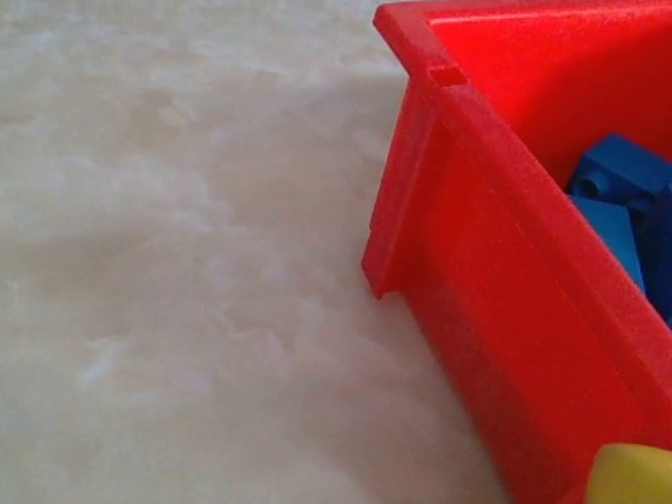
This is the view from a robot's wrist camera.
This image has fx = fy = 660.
From the viewpoint of this photo, the surface at x=340, y=195 is 0.237 m away.
The distance between the lens and the surface at x=341, y=271 is 0.213 m.
Of the surface at x=509, y=248 and the surface at x=626, y=363, the one nearer the lens is the surface at x=626, y=363.
In camera coordinates, the surface at x=72, y=55 has a depth of 0.274 m.
Taking depth into account, the surface at x=341, y=271 and the surface at x=626, y=363 are 0.113 m apart.
The distance from the surface at x=340, y=195 to the surface at x=193, y=4 is 0.147 m.
Along the camera's viewing axis, the surface at x=9, y=55 is 0.268 m out.
